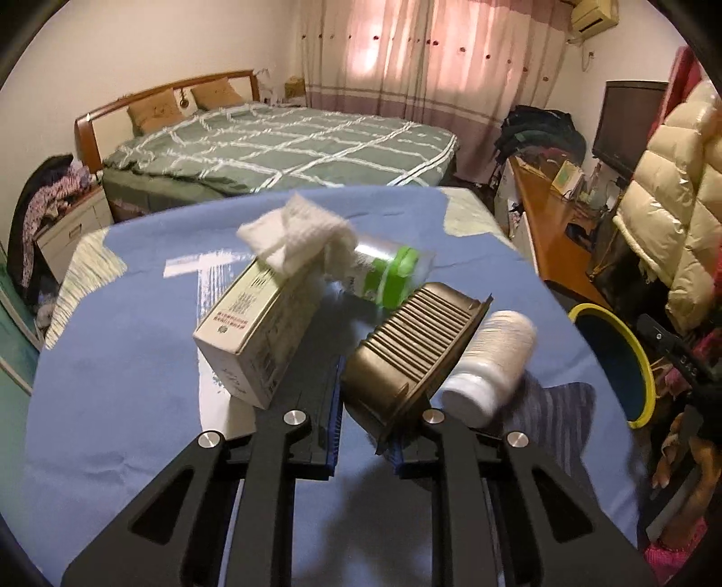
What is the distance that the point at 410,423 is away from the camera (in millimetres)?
79

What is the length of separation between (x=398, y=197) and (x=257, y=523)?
375 millimetres

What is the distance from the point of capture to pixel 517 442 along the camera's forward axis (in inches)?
2.36

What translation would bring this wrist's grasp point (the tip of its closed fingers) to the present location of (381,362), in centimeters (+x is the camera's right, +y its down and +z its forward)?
(0.8, -1.3, -4.1)

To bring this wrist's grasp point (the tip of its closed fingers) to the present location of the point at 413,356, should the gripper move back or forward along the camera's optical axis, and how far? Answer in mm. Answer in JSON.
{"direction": "back", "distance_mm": 41}

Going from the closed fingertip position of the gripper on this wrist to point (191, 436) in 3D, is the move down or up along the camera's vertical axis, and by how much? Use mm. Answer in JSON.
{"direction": "down", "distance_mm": 59}

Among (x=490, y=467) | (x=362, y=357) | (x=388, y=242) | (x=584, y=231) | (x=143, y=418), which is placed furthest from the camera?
(x=584, y=231)

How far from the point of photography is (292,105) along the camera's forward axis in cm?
254.8

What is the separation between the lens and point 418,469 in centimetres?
6.4

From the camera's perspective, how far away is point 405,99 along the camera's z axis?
2.338 meters

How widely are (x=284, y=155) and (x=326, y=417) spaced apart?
47.51 inches

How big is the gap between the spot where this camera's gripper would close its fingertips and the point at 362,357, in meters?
0.041

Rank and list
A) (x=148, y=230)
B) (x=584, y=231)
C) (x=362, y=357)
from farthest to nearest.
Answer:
1. (x=584, y=231)
2. (x=148, y=230)
3. (x=362, y=357)

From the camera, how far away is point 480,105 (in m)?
2.059

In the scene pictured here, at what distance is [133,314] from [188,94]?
252.2 cm

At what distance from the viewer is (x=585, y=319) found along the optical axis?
358 millimetres

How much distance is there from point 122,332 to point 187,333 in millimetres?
77

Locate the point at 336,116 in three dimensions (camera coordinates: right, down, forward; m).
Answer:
(-0.167, -1.414, 1.836)

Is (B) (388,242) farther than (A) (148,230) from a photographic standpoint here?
No

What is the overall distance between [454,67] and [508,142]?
1048mm

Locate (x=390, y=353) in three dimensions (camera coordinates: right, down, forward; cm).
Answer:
(1.1, 1.9, 9.2)

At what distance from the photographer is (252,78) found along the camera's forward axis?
2.083 m

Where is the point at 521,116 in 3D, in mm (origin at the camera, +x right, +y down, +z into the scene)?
(1516, -1682, 1828)

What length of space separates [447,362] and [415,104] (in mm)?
3089

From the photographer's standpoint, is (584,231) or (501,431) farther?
(584,231)

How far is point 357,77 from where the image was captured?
2.346 meters

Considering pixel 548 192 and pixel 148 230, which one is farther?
pixel 548 192
